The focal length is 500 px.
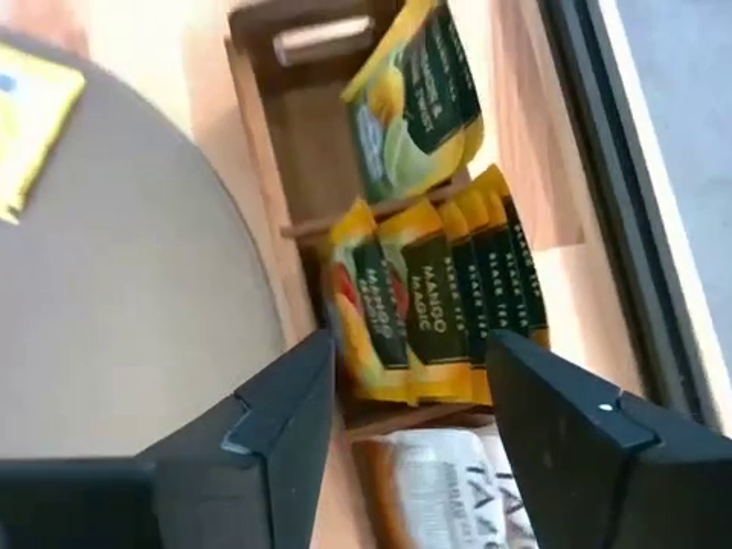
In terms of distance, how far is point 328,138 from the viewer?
234 millimetres

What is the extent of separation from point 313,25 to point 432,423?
16.4 cm

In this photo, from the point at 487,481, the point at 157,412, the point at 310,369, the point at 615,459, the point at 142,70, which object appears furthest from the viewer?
the point at 142,70

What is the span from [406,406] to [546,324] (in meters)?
0.06

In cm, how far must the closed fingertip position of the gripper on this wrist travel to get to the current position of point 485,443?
5.8

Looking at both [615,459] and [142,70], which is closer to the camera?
[615,459]

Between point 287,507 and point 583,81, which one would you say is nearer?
point 287,507

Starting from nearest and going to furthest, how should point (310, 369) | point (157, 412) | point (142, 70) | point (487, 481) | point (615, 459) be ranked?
point (615, 459), point (310, 369), point (487, 481), point (157, 412), point (142, 70)

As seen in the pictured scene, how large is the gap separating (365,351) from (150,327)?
10.6cm

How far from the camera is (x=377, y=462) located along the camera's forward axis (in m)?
0.19

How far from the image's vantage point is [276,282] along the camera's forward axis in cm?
23.0

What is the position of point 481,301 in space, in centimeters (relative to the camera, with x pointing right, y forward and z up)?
(3.7, 16.0, -0.9)

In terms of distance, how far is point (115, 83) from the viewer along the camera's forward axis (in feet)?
0.79

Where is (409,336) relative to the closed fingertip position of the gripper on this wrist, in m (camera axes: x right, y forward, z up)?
(0.003, 0.066, -0.003)

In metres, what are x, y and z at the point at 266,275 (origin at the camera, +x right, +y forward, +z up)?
(-0.046, 0.230, 0.000)

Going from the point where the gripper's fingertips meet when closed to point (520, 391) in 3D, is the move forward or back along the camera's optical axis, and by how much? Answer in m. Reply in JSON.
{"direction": "back", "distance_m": 0.021}

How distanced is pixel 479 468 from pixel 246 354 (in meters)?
0.12

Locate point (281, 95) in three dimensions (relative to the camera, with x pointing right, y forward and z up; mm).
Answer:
(-40, 236, 85)

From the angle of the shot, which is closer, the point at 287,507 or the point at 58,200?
the point at 287,507

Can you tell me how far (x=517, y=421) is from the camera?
3.54 inches

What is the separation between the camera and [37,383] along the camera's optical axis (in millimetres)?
218

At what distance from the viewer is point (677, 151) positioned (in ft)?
3.74

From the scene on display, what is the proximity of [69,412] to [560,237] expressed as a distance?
0.780ft

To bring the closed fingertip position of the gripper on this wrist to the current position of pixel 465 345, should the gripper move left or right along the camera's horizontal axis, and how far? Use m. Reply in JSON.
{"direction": "right", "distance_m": 0.021}

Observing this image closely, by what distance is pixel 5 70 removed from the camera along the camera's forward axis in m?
0.23

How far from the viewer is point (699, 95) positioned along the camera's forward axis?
116.5cm

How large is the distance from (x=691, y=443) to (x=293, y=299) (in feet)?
0.45
